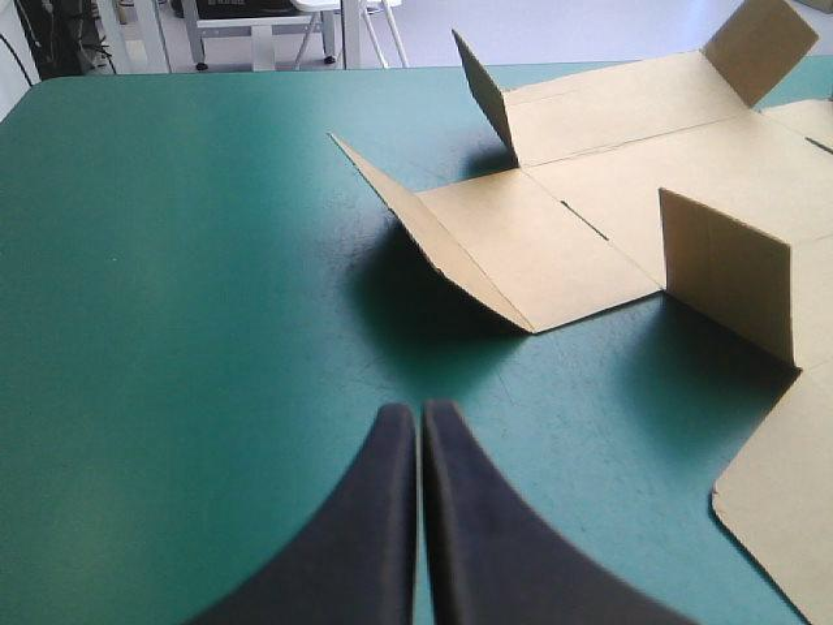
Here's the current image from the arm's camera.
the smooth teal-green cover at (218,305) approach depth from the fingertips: 28.8 cm
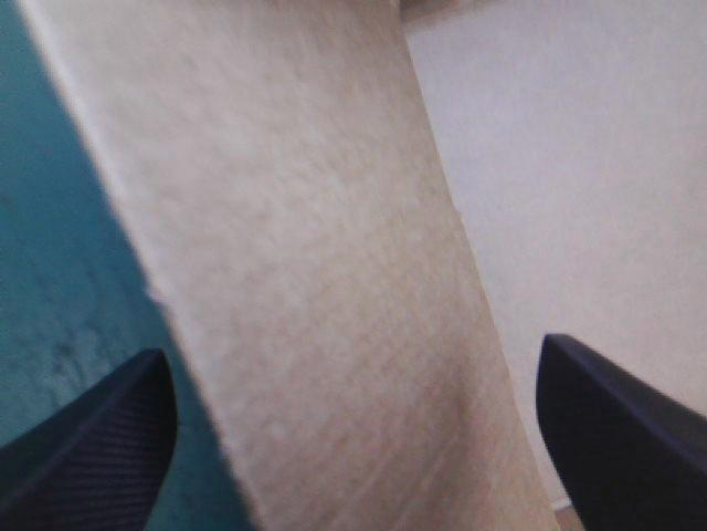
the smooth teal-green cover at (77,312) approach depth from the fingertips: 6.8 cm
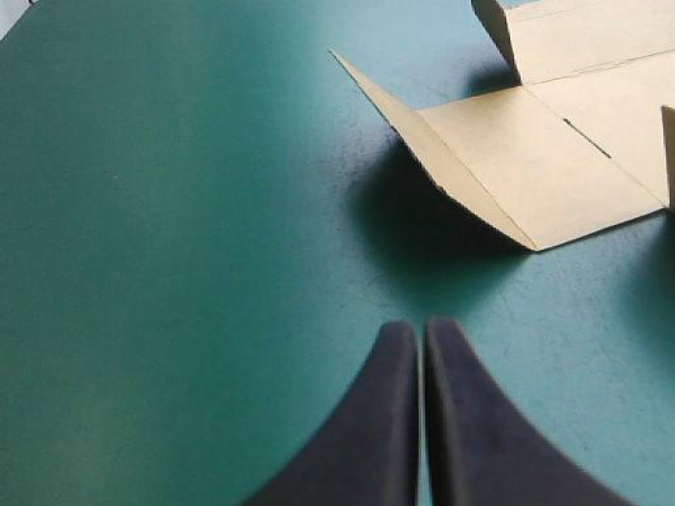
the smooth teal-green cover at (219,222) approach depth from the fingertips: 28.9 cm
